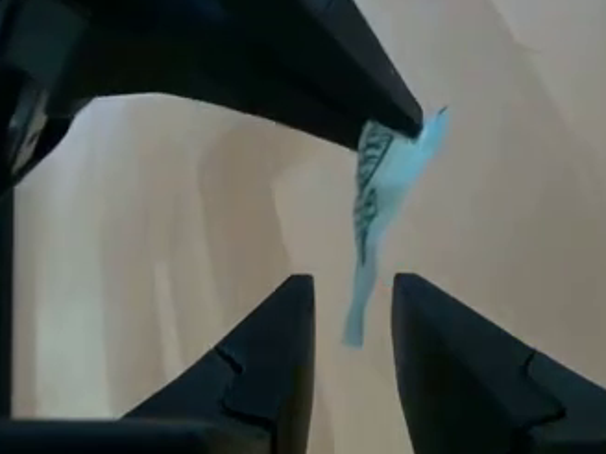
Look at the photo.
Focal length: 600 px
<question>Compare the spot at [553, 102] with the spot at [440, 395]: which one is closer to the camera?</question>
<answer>The spot at [440, 395].</answer>
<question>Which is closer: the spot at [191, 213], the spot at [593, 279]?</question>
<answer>The spot at [593, 279].</answer>
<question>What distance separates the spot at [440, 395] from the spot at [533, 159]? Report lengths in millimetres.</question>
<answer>191 mm.</answer>
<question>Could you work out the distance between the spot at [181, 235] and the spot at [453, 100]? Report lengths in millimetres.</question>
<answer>175 mm.</answer>
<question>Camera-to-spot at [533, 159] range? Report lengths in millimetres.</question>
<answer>247 mm.</answer>
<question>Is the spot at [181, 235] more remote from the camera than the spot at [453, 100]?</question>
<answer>Yes.</answer>
